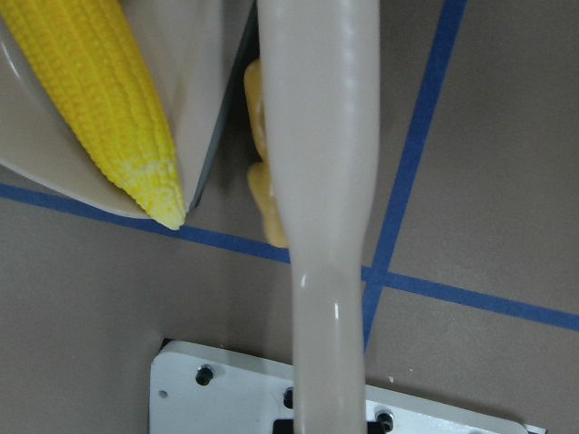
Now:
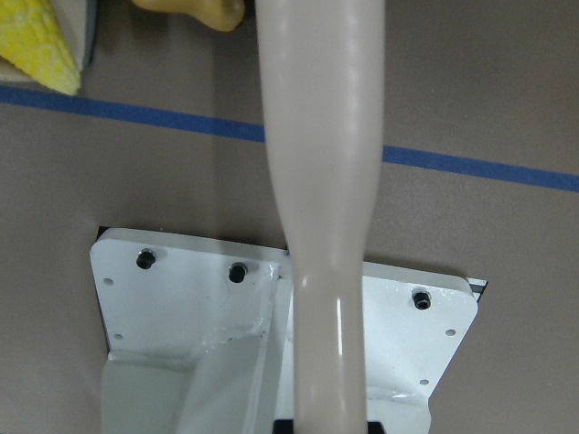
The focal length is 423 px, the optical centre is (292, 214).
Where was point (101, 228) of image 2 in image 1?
[165, 340]
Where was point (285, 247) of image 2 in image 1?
hidden
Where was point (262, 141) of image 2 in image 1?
hidden
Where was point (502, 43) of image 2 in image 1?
[553, 205]
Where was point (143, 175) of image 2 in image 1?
[214, 294]
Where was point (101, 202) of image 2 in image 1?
[171, 316]
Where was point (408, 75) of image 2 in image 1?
[466, 226]
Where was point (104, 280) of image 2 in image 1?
[159, 392]
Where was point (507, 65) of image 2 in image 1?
[558, 223]
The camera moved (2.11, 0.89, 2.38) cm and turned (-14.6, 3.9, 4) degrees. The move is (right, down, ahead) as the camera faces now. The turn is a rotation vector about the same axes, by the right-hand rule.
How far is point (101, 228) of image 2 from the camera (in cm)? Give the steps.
Match in image 1: (165, 340)
Lens distortion: small
With the camera's turn undone = (165, 340) rotated by (14.6, -3.9, -4) degrees = (145, 239)
Parallax in x = 145 - 101 = 44 px
Pixels from centre = 145 - 292 = -147 px
Depth = (focal length * move right - pixels from centre * move ahead) / parallax = (423 * 2.11 - (-147) * 2.38) / 44 = (892.53 - (-349.86)) / 44 = 1242.39 / 44 = 28.2 cm
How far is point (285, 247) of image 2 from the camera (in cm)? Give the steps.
Match in image 1: hidden, so can't triangulate
Estimated depth ≈ 27.8 cm
